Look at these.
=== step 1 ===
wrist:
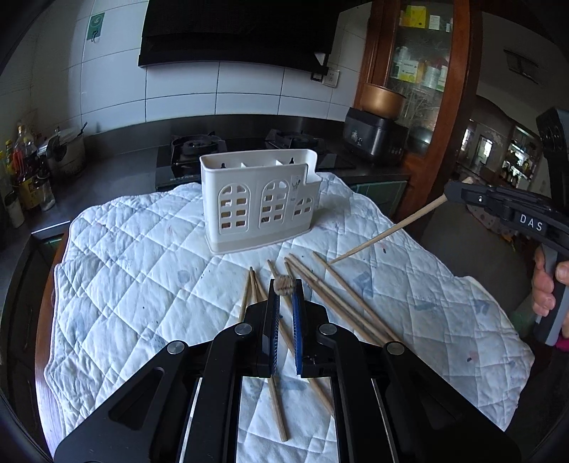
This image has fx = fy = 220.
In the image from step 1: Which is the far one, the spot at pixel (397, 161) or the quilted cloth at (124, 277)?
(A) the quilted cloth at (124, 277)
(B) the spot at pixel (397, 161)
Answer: B
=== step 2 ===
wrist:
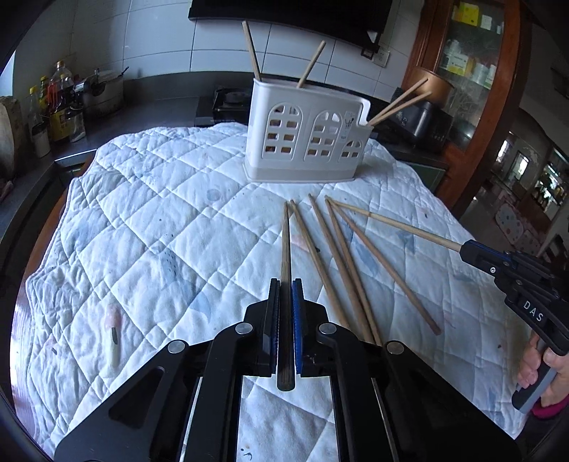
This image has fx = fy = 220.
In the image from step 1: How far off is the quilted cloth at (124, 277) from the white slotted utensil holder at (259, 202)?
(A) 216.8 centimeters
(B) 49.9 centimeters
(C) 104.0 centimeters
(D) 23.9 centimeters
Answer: D
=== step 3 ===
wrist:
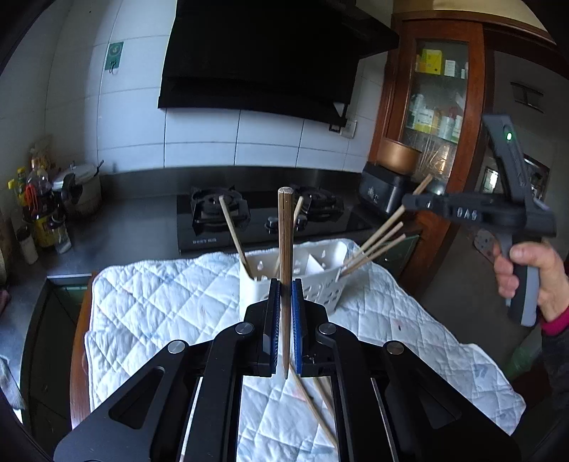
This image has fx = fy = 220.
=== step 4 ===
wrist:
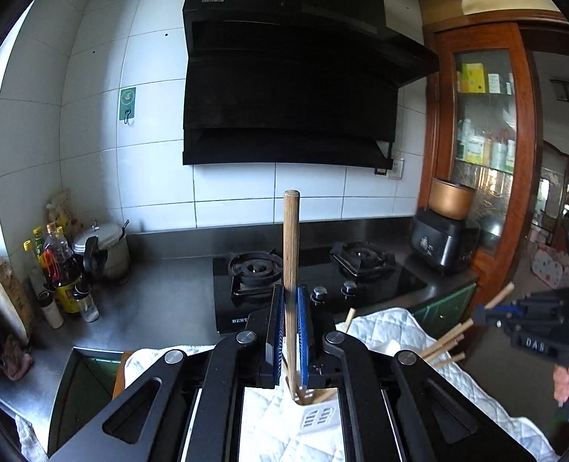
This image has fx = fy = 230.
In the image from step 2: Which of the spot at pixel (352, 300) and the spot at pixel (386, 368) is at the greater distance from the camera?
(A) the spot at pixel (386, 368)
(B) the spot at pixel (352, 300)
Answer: B
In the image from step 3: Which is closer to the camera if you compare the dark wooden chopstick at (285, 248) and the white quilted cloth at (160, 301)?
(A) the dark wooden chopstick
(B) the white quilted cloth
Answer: A
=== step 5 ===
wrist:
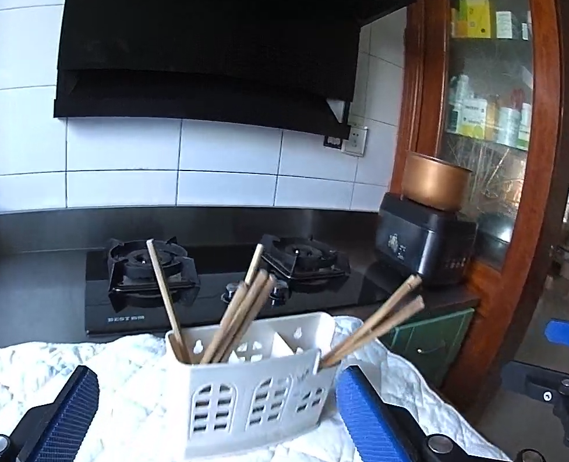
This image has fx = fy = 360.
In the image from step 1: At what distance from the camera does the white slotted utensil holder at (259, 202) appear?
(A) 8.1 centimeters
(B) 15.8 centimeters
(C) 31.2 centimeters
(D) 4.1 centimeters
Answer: C
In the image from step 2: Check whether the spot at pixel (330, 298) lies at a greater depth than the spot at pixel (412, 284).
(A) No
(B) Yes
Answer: A
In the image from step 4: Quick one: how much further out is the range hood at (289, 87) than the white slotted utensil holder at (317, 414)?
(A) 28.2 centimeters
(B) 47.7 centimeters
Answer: B
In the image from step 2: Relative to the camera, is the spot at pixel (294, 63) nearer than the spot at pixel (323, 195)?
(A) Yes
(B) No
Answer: B
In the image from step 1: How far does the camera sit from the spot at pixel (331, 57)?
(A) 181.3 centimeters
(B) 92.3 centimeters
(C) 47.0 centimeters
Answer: B
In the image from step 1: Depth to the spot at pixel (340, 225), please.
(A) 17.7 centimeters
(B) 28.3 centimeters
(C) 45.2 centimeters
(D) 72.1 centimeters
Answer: C
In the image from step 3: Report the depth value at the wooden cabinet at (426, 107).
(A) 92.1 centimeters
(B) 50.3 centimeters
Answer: A
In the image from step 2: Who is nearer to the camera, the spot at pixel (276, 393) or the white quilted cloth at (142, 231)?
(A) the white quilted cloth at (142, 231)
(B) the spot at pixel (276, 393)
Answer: B
